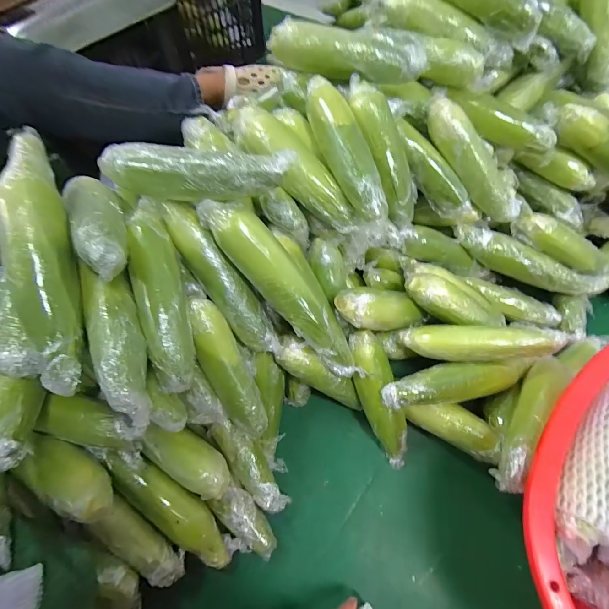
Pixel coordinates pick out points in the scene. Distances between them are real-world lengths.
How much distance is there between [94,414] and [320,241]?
1.209 ft

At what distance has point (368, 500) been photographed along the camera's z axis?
1.629 ft

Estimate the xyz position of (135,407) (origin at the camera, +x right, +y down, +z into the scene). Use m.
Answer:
(-0.161, 0.098, 0.321)

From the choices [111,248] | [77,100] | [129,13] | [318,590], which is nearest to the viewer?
[111,248]

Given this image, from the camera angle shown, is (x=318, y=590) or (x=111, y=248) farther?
(x=318, y=590)

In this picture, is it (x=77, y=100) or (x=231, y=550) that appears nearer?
(x=231, y=550)

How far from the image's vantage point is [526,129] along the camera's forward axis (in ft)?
1.763

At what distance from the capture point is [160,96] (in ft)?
2.325

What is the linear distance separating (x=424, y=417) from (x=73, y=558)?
461 millimetres

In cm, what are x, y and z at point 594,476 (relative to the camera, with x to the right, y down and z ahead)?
(30.0, 17.8, 34.9)

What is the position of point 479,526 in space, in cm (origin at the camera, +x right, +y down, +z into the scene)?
(24.0, 30.4, 46.2)

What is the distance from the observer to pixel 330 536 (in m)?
0.476

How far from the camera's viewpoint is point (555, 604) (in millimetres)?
296

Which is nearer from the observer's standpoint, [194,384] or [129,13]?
[194,384]

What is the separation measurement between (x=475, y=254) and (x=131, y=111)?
2.400ft

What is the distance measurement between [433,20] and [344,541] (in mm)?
783

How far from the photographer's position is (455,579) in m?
0.444

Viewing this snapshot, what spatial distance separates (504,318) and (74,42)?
3.716 feet

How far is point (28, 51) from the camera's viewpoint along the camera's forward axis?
0.554 meters

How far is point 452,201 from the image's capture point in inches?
20.82

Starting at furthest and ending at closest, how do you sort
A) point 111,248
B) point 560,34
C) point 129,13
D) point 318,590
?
1. point 129,13
2. point 560,34
3. point 318,590
4. point 111,248

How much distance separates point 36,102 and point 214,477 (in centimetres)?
74.2

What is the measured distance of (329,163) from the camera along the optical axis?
43.7 cm
